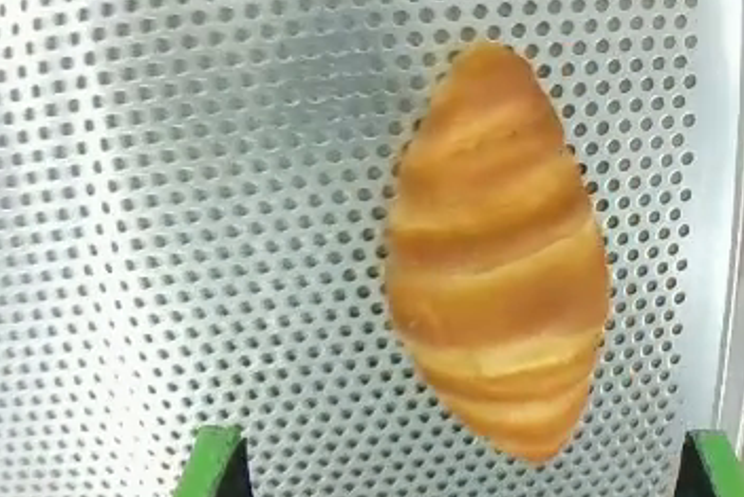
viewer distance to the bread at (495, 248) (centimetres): 21.6
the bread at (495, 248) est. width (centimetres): 6.7
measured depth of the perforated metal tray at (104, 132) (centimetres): 22.5
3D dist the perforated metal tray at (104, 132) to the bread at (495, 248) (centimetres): 12.9
